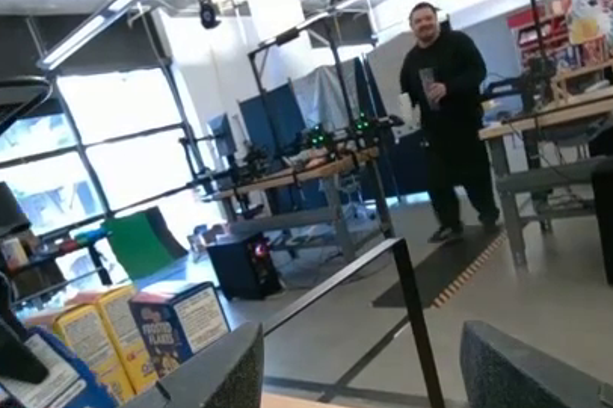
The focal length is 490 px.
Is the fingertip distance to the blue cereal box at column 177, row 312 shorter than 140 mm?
No
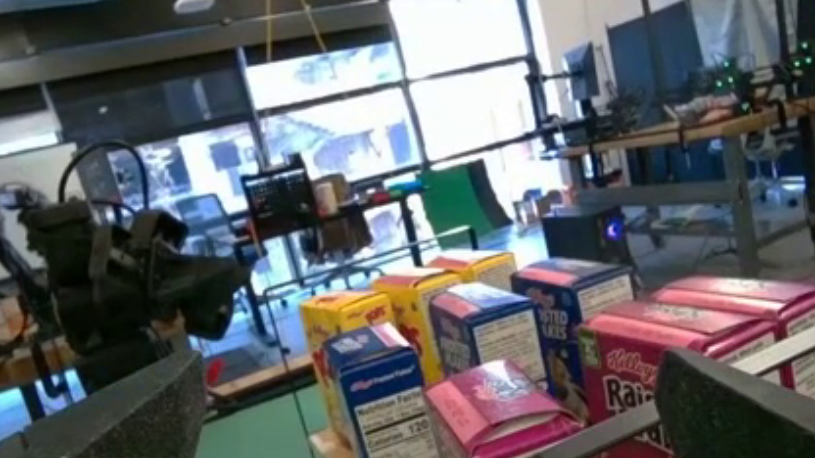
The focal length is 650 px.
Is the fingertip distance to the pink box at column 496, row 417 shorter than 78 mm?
No
